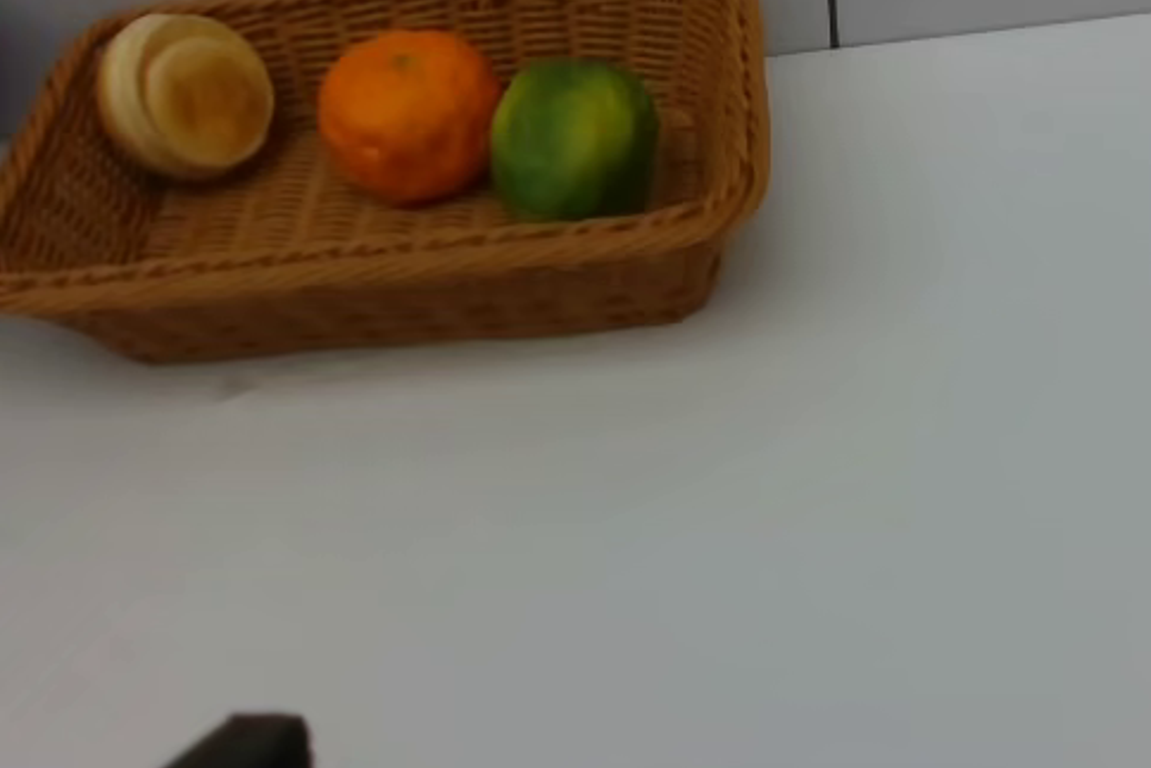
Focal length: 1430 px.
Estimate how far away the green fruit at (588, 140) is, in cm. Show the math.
Physical size ≈ 6.3 cm
Edges: (493, 140), (657, 140)
Size in pixels = 657 − 493 = 164 px
Distance from the camera = focal length × physical size ÷ size in pixels = 1430 × 6.3 ÷ 164 = 54.9 cm
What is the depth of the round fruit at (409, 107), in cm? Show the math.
Physical size ≈ 6.9 cm
Edges: (409, 32), (409, 203)
Size in pixels = 203 − 32 = 171 px
Distance from the camera = focal length × physical size ÷ size in pixels = 1430 × 6.9 ÷ 171 = 57.7 cm
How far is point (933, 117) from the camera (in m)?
0.642
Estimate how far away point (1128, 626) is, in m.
0.445
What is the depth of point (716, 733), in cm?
43.1
